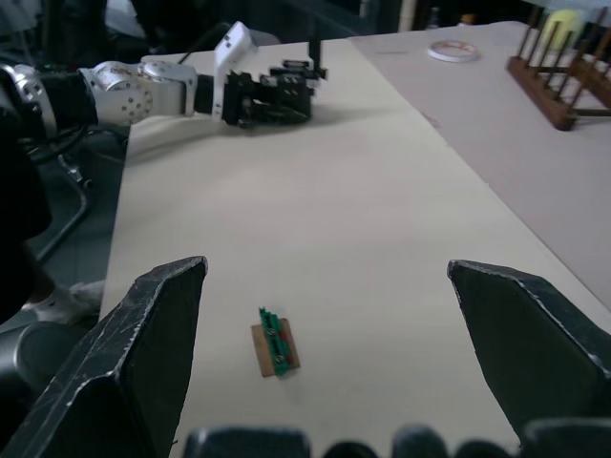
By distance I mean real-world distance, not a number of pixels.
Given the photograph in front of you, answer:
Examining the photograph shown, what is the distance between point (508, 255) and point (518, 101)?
32.6 cm

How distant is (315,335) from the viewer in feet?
0.876

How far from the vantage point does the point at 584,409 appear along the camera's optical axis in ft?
0.198

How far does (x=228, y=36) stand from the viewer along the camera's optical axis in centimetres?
44.4

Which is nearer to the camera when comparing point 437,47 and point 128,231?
point 128,231

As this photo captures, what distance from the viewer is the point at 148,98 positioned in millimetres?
421

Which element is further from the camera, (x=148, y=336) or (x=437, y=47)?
(x=437, y=47)

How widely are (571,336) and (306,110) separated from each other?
45.7cm

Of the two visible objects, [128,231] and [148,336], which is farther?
[128,231]

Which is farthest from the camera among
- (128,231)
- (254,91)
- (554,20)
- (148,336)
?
(554,20)

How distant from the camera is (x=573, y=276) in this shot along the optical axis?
0.307 metres

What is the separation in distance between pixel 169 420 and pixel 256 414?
17.4cm

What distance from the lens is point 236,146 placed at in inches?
17.89

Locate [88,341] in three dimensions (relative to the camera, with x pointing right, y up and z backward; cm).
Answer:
(-3.7, -2.0, -6.3)

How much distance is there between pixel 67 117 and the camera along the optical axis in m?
0.377

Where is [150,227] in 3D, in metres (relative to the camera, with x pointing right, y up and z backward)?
(-0.147, -0.002, -0.353)

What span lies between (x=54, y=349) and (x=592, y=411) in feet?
1.615

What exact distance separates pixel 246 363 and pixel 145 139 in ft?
1.097

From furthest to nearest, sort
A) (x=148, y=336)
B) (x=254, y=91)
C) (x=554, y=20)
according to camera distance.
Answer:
(x=554, y=20) → (x=254, y=91) → (x=148, y=336)

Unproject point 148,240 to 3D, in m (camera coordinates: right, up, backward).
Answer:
(-0.144, -0.014, -0.339)

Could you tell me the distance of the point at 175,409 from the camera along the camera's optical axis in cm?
7.5

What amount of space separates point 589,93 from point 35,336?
0.778m

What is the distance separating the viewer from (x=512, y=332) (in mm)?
77
